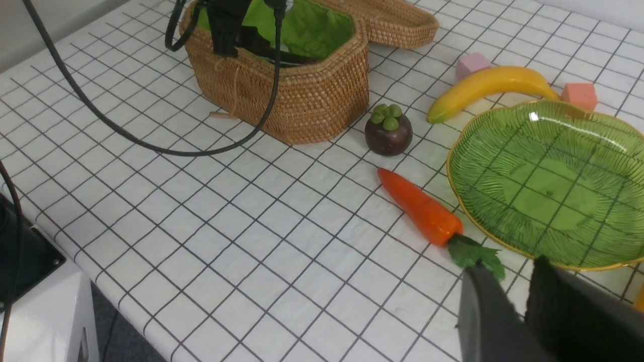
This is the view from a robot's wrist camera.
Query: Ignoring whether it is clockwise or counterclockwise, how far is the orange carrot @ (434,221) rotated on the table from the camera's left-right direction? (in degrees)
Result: 56°
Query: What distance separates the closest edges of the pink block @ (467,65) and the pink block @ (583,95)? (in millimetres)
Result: 105 millimetres
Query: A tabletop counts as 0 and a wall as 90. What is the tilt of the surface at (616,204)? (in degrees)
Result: 2°
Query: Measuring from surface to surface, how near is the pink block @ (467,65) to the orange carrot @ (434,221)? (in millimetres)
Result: 215 millimetres
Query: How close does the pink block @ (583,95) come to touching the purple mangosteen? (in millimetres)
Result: 214 millimetres
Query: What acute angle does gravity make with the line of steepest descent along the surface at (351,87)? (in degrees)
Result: 1°
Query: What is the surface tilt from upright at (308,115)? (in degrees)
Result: 3°
